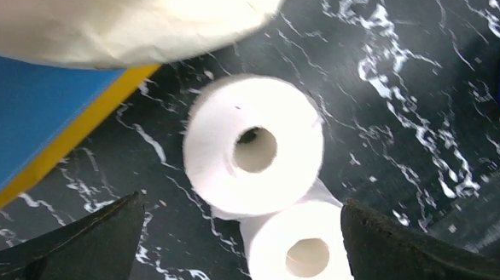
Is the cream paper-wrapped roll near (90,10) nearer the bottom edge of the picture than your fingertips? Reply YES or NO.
NO
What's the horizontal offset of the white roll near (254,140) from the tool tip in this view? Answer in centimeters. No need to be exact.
1 cm to the right
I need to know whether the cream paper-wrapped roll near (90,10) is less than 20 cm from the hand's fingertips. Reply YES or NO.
YES
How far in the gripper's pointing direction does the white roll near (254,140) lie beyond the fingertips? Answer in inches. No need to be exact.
5 in
